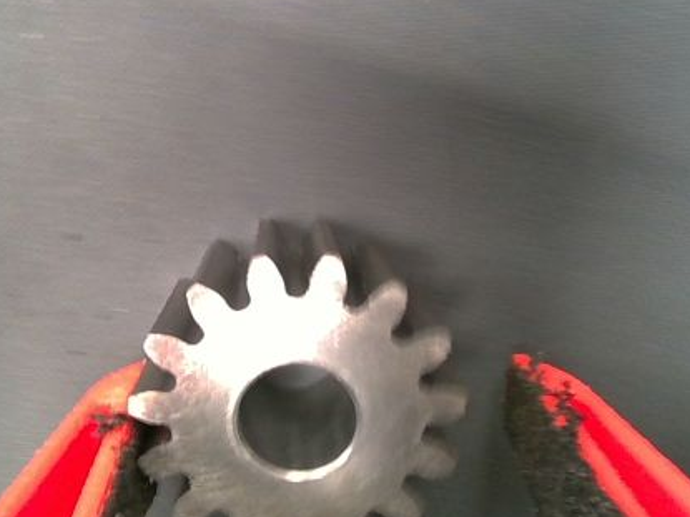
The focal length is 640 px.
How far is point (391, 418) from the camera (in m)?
0.08
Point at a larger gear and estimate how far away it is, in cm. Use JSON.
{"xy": [311, 328], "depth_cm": 7.5}
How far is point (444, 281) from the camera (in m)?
0.10
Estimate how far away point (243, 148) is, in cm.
9.8
